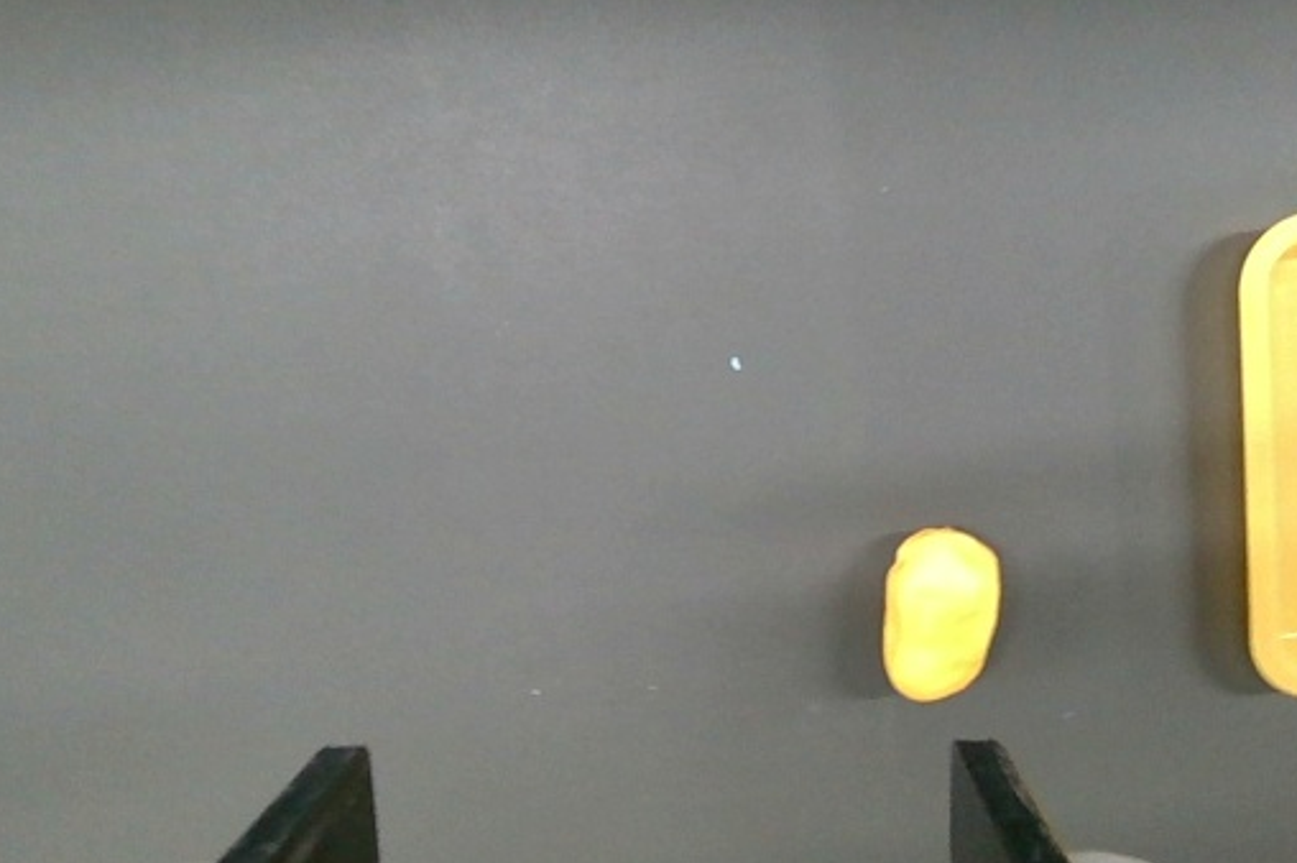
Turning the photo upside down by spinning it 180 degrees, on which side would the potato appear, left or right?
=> Left
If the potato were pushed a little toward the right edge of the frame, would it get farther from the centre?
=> Yes
